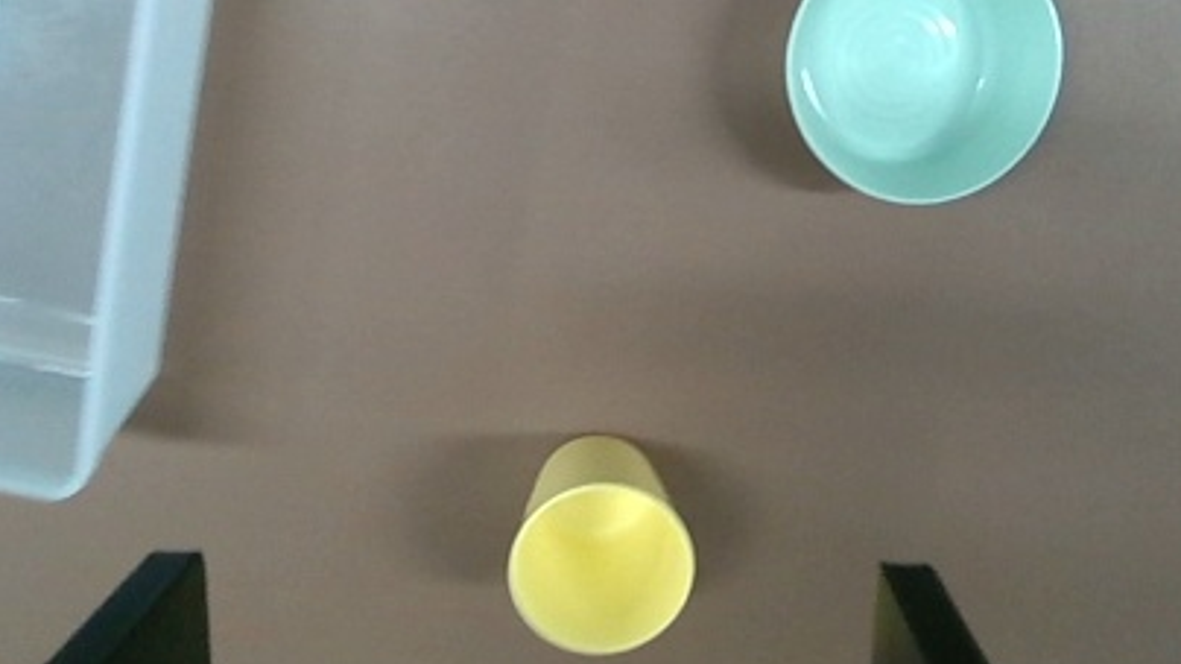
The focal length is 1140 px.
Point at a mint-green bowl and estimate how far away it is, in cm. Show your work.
Location: (928, 30)
Opposite edges: (787, 62), (1059, 62)
Size in pixels = 1059 − 787 = 272 px
Physical size ≈ 11.7 cm
Depth = focal length × physical size ÷ size in pixels = 1140 × 11.7 ÷ 272 = 49.0 cm
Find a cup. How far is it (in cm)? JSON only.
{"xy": [600, 563], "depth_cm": 53.4}
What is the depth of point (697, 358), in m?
0.546
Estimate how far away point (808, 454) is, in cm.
55.7
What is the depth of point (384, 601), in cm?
55.8
